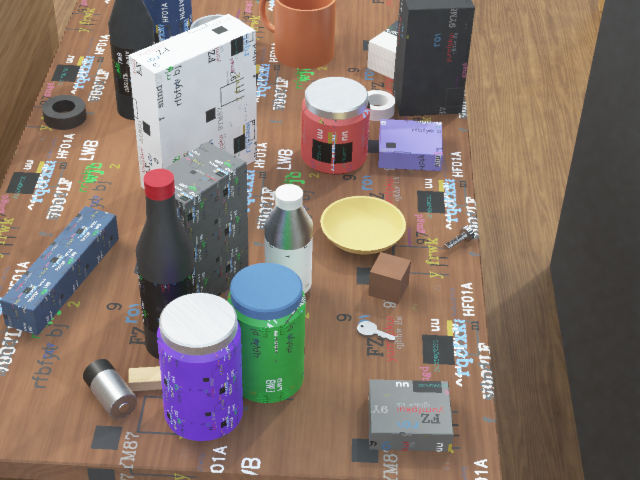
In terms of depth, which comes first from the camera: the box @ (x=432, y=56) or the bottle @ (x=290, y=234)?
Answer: bottle
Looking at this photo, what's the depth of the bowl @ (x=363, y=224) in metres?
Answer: 1.45
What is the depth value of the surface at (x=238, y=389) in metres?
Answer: 1.17
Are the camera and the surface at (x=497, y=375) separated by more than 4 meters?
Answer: no
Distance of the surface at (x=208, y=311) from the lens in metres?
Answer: 1.13
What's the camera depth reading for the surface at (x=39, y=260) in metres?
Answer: 1.33
